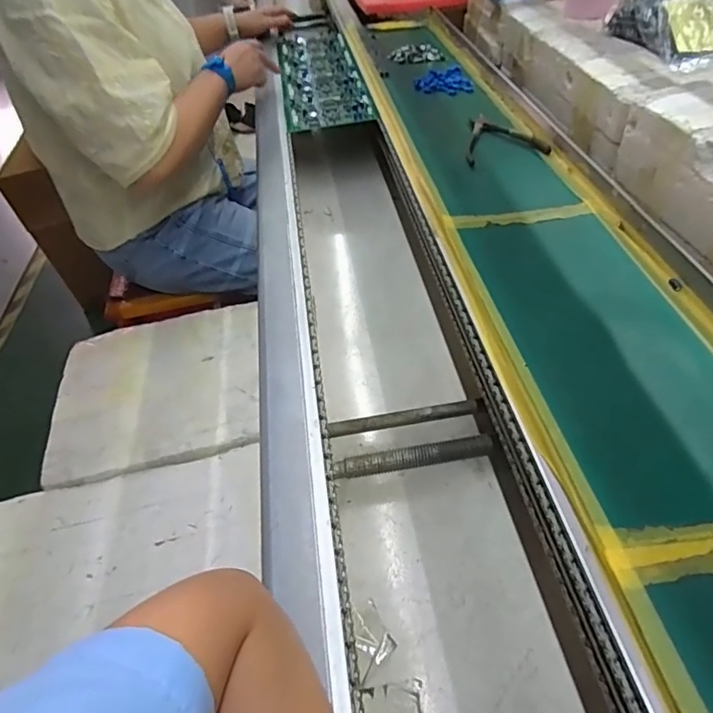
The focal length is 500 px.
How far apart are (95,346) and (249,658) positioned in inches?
28.85

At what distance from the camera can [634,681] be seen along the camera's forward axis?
0.895ft

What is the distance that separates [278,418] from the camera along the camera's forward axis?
15.96 inches

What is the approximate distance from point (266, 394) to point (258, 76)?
68.6cm

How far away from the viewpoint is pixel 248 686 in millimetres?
230

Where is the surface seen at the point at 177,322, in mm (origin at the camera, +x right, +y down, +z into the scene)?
(-305, -58, 859)

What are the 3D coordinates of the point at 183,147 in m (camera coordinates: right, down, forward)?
(-0.259, -0.311, 0.751)

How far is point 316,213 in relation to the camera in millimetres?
835

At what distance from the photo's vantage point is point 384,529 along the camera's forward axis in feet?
1.479

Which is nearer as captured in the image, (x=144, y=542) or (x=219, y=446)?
(x=144, y=542)

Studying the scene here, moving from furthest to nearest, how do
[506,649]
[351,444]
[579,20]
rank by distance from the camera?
[579,20] → [351,444] → [506,649]

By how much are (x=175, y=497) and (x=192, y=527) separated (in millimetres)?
49

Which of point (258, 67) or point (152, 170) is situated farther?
point (258, 67)

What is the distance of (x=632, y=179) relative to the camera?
64.5 cm

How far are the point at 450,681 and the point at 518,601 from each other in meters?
0.081

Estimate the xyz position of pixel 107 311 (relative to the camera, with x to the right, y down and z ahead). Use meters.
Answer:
(-0.484, -0.087, 0.979)

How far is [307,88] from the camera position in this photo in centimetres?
93.9

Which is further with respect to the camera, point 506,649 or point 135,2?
point 135,2

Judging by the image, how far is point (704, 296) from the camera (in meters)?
0.465

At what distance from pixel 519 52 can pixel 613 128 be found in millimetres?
371

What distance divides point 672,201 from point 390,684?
1.938ft

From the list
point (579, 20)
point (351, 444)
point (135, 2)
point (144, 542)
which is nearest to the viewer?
point (351, 444)

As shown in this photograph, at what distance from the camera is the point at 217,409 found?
716 mm
